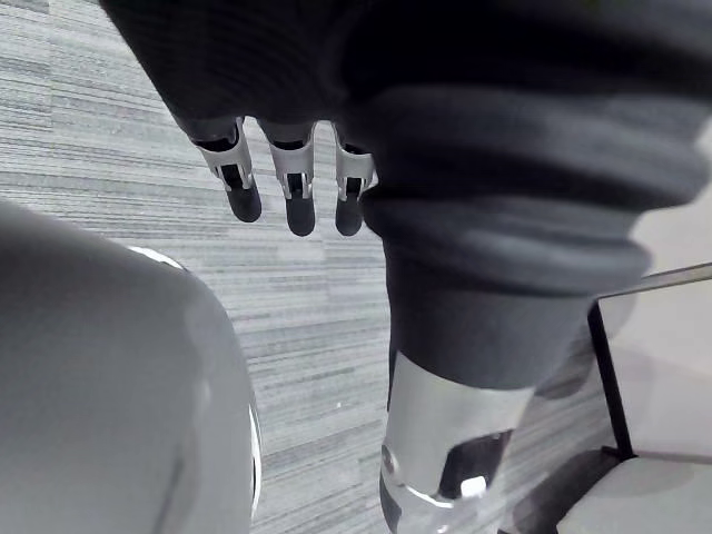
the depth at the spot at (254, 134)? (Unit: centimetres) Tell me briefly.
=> The camera is 65.7 cm from the spot at (254, 134).
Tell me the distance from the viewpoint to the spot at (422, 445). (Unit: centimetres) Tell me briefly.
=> I'd estimate 9.3 cm.
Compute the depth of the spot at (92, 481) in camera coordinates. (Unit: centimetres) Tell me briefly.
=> Its depth is about 9.7 cm.
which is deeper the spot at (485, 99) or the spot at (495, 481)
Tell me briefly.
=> The spot at (495, 481).
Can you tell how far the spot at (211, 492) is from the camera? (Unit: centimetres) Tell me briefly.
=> Estimated at 12.6 cm.
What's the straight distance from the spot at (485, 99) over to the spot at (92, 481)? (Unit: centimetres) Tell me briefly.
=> 13.7 cm or so.
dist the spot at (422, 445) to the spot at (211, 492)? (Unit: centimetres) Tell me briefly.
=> Straight line: 8.7 cm.
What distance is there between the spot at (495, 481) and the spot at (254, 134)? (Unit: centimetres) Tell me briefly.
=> Somewhere around 97.9 cm.
